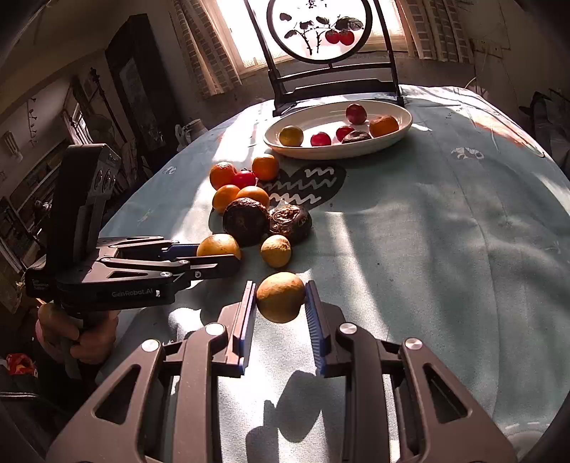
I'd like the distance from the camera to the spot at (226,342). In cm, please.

7.3 centimetres, roughly.

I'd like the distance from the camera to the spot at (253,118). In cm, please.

62.5 centimetres, roughly.

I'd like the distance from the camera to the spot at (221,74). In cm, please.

105.8 centimetres, roughly.

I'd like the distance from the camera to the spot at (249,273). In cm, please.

19.1 centimetres, roughly.

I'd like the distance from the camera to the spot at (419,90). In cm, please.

47.3 centimetres, roughly.

